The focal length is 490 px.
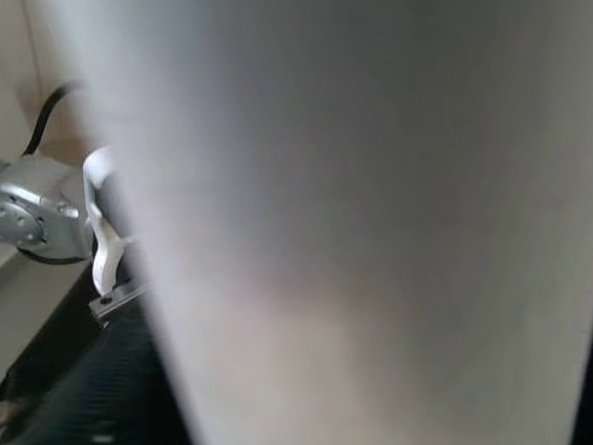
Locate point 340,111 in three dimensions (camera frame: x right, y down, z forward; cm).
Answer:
(0.4, -0.9, 4.1)

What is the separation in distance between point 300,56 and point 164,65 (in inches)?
0.46

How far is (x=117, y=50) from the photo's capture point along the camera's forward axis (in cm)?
4.4

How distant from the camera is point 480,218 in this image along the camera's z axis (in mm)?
45

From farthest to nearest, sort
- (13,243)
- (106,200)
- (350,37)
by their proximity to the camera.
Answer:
(13,243)
(106,200)
(350,37)

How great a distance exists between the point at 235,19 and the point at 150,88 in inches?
0.41

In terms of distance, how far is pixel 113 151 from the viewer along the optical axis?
0.051m

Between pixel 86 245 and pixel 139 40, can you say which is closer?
pixel 139 40

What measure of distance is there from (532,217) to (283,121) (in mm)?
25

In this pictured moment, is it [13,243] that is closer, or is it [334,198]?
[334,198]

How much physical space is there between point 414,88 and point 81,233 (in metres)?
0.289

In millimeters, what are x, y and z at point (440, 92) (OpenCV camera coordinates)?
(12, -11, 40)

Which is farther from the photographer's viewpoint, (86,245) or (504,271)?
(86,245)

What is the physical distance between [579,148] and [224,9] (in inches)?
1.29

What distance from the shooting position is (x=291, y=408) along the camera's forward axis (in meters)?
0.053

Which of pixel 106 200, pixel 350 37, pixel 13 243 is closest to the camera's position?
pixel 350 37

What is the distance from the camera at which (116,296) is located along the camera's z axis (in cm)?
26.6

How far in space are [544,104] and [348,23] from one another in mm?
18

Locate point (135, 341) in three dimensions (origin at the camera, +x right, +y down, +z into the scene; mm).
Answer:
(-21, 16, 65)

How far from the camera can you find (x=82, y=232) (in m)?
0.293

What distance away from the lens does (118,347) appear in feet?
0.211

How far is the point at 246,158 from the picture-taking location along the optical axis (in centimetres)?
4.4

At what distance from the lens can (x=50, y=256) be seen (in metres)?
0.335
